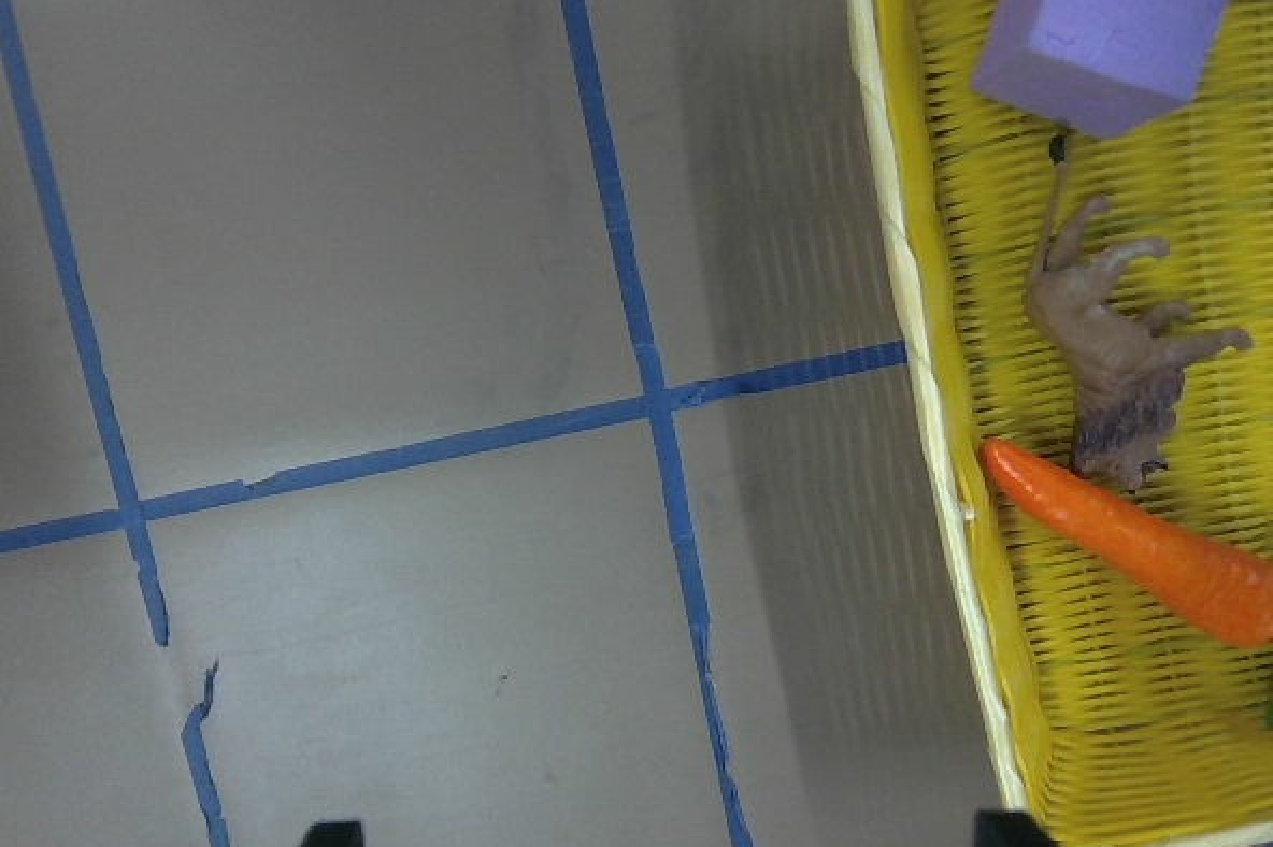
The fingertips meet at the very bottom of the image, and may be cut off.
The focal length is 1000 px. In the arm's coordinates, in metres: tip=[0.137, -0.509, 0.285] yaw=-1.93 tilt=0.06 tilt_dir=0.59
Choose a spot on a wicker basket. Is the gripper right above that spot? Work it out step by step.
Wicker basket: pixel (1127, 734)
Going straight down, the gripper lands at: (651, 566)
Gap right in the picture ~ 0.201 m
Gap up in the picture ~ -0.072 m
Picture right, in the arm's axes = (cos(yaw), sin(yaw)) = (cos(-1.93), sin(-1.93)) = (-0.352, -0.936)
Picture up, in the arm's axes = (-sin(yaw), cos(yaw)) = (0.936, -0.352)
Move = gap right * picture right + gap up * picture up = 0.201 * (-0.352, -0.936) + (-0.072) * (0.936, -0.352) = (-0.138, -0.163) m
Target = tip + move = (0.137, -0.509) + (-0.138, -0.163) = (-0.001, -0.672) m
Distance to move = sqrt((-0.138)**2 + (-0.163)**2) = 0.214 m
Lined up (within 0.02 m)? 0.214 >= 0.02, so no
